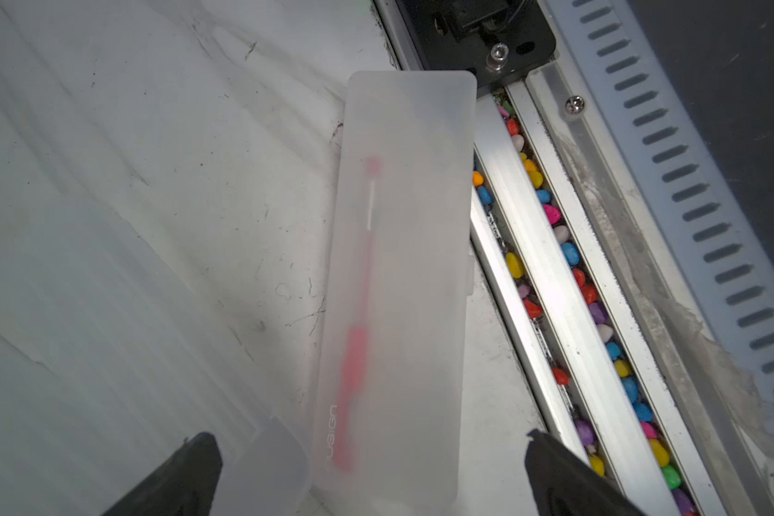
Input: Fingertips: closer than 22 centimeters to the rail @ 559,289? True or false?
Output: true
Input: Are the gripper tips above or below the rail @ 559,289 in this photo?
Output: below
